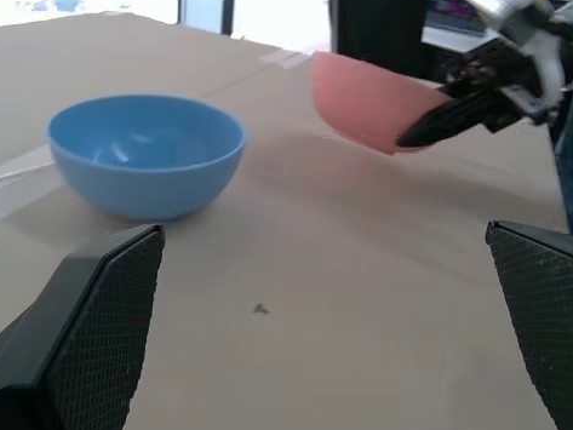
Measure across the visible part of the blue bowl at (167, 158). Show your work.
Real size ≈ 11.6 cm
Edges: (53, 158), (240, 158)
Apparent size = 240 - 53 = 187 px
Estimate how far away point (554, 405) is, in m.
0.080
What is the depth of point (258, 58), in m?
0.761
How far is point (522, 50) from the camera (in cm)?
34.8
